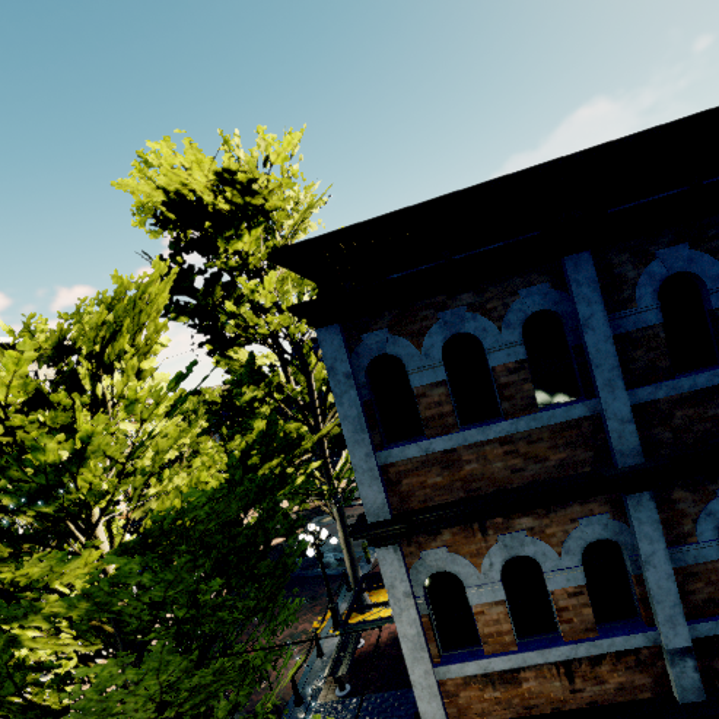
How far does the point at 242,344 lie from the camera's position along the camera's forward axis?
15027 mm

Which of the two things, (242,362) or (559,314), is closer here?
(559,314)

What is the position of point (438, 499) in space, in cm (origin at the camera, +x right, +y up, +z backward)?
(99, -175, -566)

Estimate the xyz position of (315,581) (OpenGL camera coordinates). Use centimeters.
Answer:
(-189, -981, -2032)

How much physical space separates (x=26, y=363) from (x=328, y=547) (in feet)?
72.1

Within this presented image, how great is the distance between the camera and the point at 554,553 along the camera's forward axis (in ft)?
17.6

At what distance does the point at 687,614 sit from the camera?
5.08 metres

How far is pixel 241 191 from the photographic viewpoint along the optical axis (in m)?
13.0

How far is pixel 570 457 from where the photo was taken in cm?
533

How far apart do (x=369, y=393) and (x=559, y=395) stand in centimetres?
232

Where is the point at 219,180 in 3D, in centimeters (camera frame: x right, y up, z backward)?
(-360, 463, -1264)

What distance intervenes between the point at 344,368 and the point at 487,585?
3.19 m

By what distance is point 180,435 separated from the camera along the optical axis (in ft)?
24.9

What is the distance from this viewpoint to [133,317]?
21.8ft

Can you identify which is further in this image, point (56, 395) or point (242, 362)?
point (242, 362)

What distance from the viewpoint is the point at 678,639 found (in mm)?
4957

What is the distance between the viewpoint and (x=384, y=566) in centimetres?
565

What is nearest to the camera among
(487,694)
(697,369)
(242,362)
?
(697,369)

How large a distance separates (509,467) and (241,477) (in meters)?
3.58

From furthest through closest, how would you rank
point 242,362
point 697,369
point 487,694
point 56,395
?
point 242,362
point 487,694
point 697,369
point 56,395

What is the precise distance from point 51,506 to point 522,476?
17.4 ft

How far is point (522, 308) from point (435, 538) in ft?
9.89

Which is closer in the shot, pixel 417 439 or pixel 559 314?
pixel 559 314
